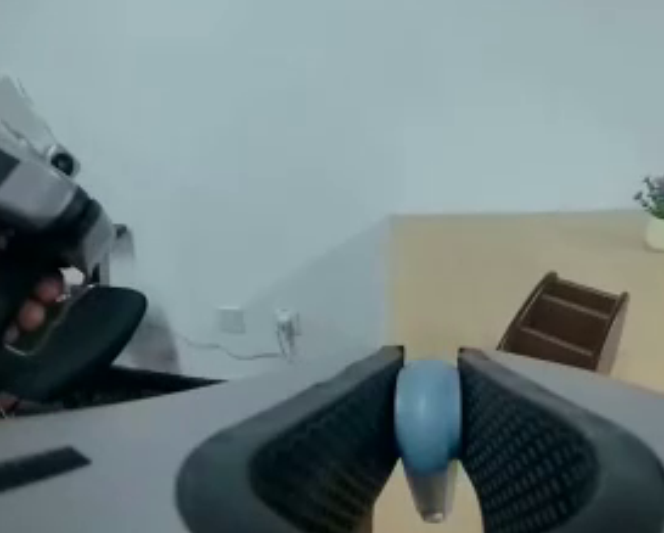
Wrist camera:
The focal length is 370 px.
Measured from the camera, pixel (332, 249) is 1124 mm away.
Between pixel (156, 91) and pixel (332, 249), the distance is 704 mm.
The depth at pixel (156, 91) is 1014 mm.
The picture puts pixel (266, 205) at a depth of 1099 mm.
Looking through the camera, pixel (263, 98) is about 971 mm away.
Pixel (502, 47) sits 796 mm from the camera.
